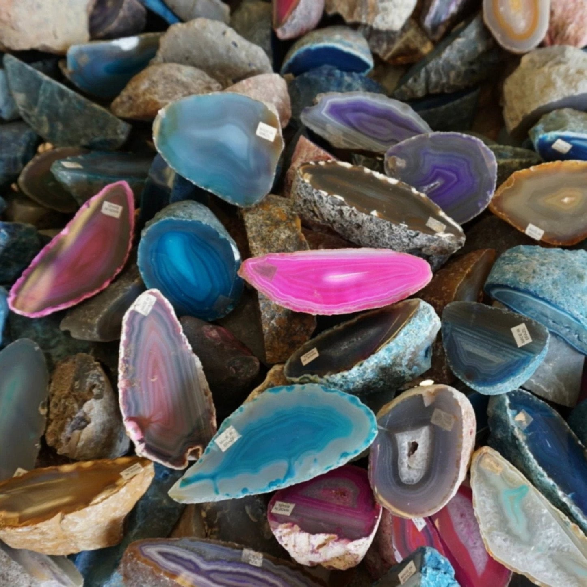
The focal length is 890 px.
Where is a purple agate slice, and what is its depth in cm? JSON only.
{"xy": [447, 171], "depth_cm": 52.0}
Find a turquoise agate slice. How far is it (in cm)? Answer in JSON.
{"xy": [278, 444], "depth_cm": 43.8}
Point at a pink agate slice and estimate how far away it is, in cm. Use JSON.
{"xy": [337, 278], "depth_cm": 46.5}
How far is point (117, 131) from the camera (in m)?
0.584
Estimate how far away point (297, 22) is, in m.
0.608
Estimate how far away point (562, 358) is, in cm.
48.0
